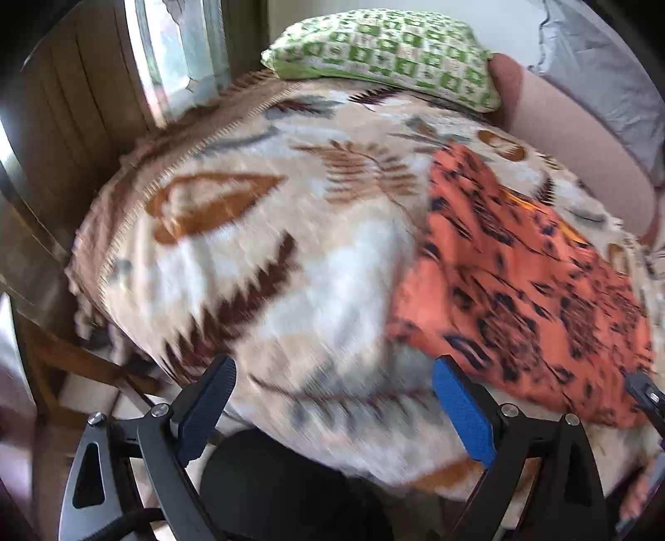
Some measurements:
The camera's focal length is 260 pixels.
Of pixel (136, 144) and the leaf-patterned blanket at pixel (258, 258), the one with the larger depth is pixel (136, 144).
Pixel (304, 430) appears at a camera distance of 0.169 m.
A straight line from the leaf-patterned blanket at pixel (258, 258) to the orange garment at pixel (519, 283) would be 0.233 m long.
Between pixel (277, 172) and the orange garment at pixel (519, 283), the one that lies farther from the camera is pixel (277, 172).
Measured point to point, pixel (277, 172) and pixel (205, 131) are 0.192 m apart.
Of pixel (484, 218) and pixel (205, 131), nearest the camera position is pixel (484, 218).
